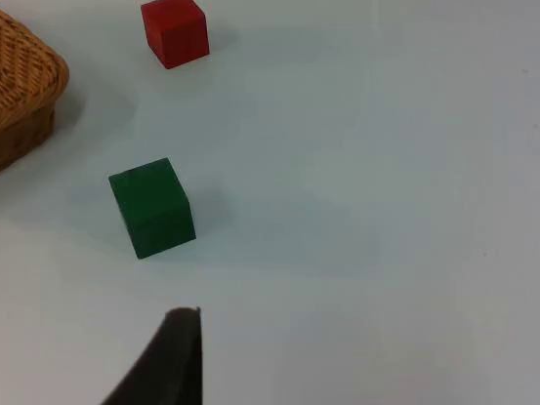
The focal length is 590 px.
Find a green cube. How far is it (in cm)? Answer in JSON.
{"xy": [153, 208], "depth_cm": 43.1}
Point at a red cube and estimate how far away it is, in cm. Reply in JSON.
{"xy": [175, 28], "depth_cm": 57.2}
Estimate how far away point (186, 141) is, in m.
0.539
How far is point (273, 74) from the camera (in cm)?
59.1
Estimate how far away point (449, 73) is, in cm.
57.6
